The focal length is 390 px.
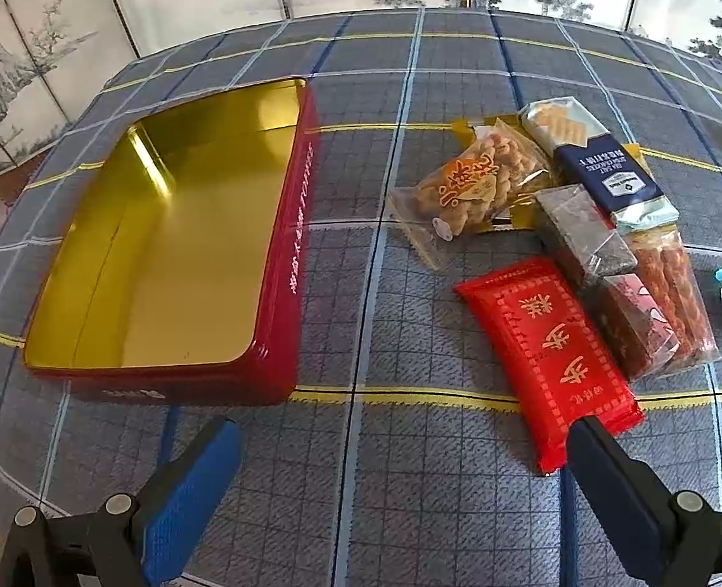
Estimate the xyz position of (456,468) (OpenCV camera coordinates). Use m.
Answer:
(0.041, 0.078, 0.158)

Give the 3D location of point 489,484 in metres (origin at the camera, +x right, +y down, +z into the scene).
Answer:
(0.055, 0.084, 0.151)

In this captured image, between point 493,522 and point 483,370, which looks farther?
point 483,370

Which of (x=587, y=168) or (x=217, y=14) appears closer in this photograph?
(x=587, y=168)

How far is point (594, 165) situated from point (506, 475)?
187 mm

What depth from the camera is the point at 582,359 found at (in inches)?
6.45

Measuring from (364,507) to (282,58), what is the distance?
47.3 centimetres

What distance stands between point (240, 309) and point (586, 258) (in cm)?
19.5

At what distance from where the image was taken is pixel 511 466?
0.154 meters

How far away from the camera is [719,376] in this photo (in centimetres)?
15.2

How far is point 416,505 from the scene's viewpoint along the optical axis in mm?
152

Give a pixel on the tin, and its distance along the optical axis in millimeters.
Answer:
[165,237], 267 millimeters

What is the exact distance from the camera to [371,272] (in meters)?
0.222

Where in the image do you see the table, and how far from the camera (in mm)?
(406, 509), 152 mm

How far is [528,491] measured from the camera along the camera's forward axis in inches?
5.72

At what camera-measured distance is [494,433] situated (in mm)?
164

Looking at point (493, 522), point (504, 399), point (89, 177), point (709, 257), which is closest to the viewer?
point (493, 522)

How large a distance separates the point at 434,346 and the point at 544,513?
0.099 metres

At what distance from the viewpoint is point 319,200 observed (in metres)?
0.261
